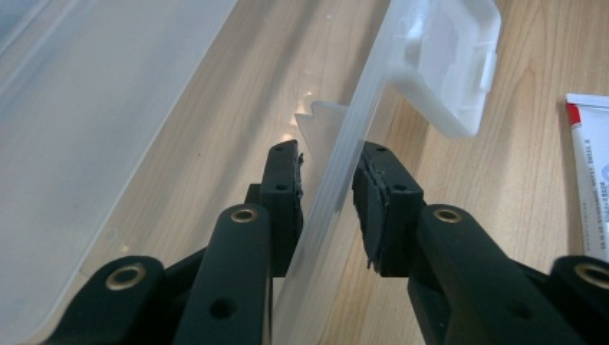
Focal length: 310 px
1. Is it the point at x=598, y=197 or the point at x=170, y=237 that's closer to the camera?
the point at x=598, y=197
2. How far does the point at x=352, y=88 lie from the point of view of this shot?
8.2 inches
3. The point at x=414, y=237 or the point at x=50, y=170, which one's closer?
the point at x=414, y=237
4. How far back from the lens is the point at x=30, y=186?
8.6 inches
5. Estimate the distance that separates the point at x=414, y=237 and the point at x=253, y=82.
7.2 inches
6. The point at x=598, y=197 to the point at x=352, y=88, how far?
5.5 inches
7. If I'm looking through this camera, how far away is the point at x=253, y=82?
9.0 inches
